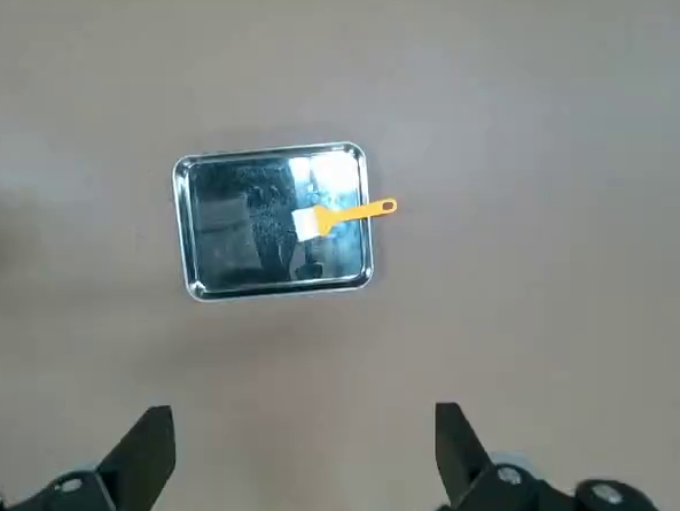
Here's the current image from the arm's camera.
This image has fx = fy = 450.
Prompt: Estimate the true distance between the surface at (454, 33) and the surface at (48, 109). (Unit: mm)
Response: 570 mm

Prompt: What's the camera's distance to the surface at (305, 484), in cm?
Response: 68.0 cm

